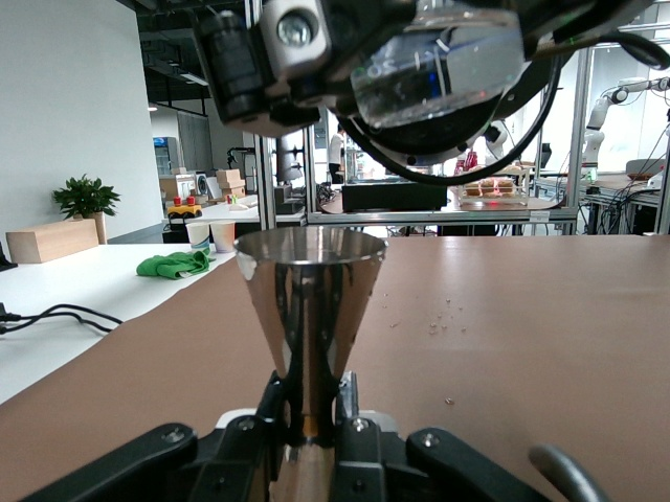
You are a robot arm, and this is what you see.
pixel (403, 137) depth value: 0.252 m
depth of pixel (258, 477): 0.098 m
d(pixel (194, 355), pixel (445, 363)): 0.321 m
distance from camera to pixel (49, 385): 0.469 m
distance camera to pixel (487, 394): 0.418 m
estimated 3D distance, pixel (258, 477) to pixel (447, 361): 0.427 m
